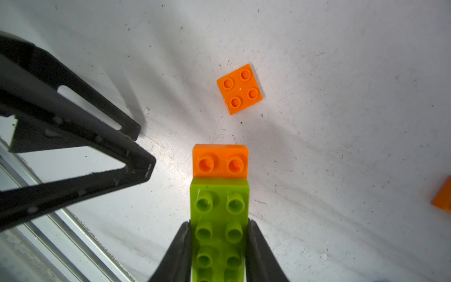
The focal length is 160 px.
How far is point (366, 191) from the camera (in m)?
0.157
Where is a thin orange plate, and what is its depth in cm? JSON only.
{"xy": [220, 160], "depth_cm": 8.9}
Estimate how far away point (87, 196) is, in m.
0.077
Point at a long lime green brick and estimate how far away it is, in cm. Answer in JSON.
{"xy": [220, 202], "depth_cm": 8.2}
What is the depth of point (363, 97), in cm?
14.6
